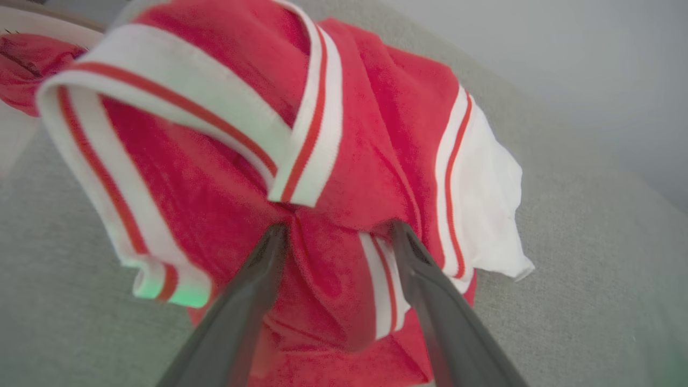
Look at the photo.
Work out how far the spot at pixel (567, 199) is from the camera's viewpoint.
roughly 0.260 meters
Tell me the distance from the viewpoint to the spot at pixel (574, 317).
roughly 0.220 meters
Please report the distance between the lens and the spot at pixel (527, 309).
roughly 0.205 meters
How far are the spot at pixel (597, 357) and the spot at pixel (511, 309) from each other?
roughly 0.110 meters
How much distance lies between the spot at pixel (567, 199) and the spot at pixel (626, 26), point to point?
roughly 0.238 meters
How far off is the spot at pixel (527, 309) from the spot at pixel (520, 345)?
roughly 0.027 meters
